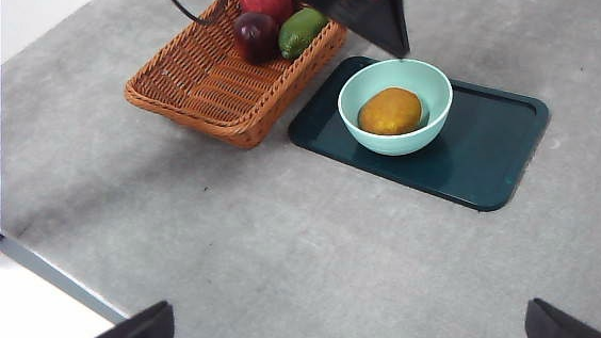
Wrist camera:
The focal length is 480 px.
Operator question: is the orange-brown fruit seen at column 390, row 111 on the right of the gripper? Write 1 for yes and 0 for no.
1

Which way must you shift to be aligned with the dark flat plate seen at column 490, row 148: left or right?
right

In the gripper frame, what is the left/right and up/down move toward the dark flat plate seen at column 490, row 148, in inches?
right 6.0 in, down 2.5 in

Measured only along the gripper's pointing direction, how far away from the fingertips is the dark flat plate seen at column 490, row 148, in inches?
15.6 in

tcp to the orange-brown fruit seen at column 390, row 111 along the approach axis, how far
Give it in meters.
0.407 m

